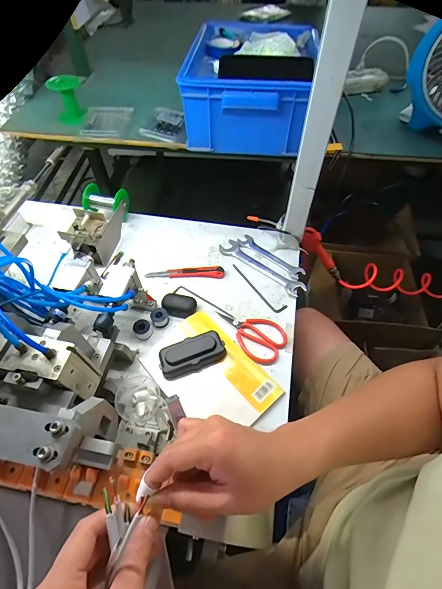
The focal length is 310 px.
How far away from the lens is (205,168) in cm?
112.4

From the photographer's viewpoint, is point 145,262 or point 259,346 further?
point 145,262

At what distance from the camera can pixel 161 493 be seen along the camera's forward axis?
252mm

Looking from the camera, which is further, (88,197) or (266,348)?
(88,197)

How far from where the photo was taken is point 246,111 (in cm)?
54.0

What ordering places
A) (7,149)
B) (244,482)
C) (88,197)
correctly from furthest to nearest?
(7,149)
(88,197)
(244,482)

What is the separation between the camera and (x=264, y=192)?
39.06 inches

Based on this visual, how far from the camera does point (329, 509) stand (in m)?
0.438

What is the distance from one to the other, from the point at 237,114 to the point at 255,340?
39.9 cm

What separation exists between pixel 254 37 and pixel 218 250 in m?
0.415

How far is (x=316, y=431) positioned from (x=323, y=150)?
401mm

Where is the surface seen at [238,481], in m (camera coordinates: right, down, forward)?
(0.014, 0.145, 0.242)

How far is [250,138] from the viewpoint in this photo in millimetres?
584

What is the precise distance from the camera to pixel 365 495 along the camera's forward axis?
1.179 ft

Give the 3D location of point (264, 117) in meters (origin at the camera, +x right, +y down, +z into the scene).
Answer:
(0.076, -0.312, 0.546)

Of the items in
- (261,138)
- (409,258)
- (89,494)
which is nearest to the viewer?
(89,494)

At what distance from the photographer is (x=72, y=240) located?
57.1cm

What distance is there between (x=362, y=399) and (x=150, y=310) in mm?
381

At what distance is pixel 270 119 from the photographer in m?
0.549

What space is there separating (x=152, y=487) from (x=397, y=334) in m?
0.884

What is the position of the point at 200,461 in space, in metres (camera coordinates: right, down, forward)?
(-0.016, 0.130, 0.243)

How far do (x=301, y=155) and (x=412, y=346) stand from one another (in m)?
0.714

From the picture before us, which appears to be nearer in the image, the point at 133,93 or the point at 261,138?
the point at 261,138
